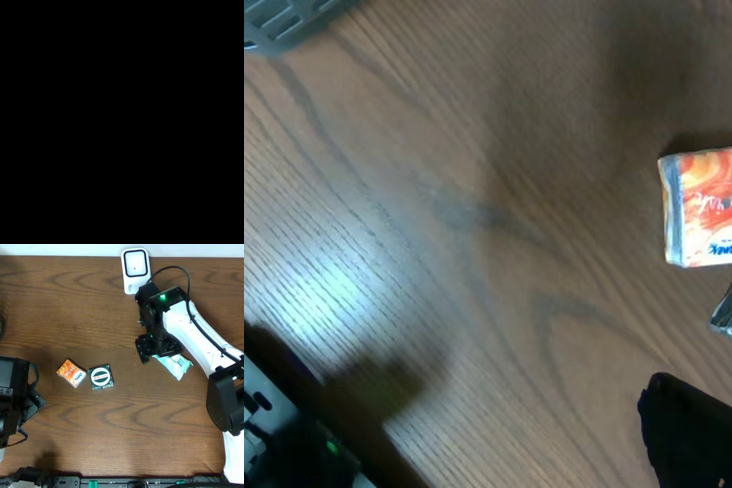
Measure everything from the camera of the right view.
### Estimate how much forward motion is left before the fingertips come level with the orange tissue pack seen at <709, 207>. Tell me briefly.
Approx. 185 mm.

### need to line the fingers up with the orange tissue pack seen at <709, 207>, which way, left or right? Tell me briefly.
Right, I think.

